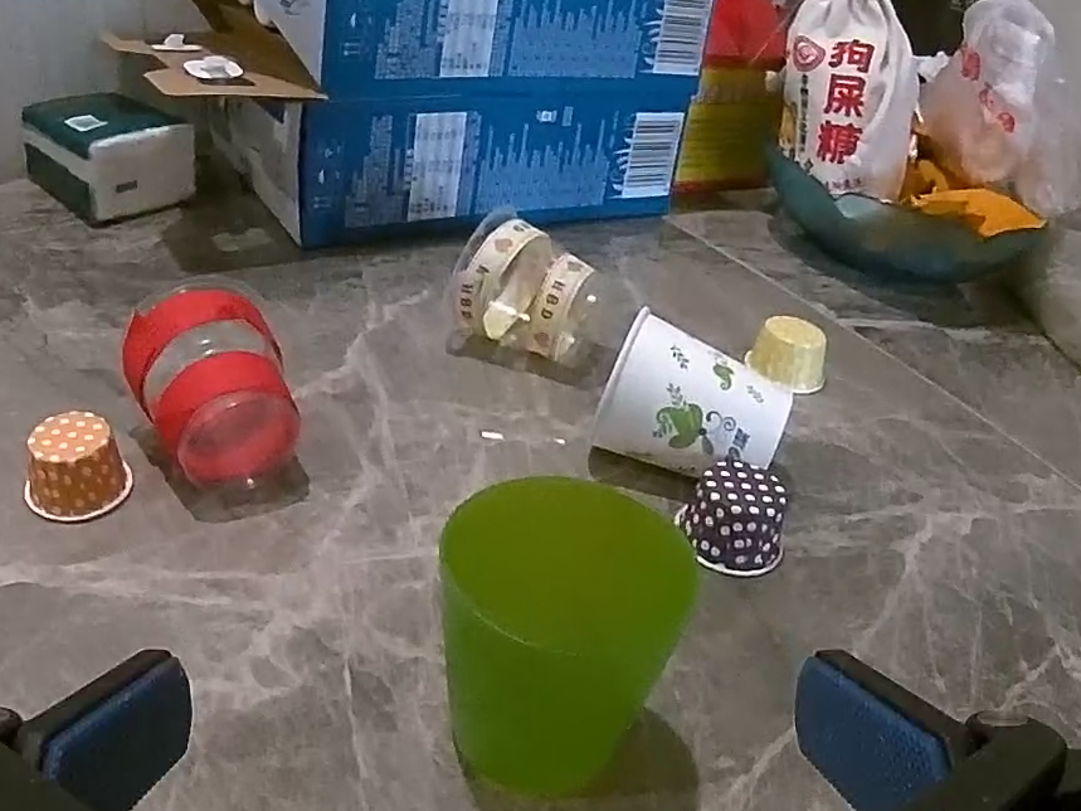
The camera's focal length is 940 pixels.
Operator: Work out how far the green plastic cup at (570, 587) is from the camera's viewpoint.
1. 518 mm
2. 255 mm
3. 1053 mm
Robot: 2.
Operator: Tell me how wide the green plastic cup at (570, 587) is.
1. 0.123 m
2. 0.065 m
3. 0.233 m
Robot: 2.
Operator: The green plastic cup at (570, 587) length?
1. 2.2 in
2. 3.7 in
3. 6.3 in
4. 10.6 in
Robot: 2.
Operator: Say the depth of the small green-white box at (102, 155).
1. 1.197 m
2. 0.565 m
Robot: 2.
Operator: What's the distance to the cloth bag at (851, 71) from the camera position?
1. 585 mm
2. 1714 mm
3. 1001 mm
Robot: 1.
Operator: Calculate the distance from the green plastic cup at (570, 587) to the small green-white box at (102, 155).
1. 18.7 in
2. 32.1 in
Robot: 1.
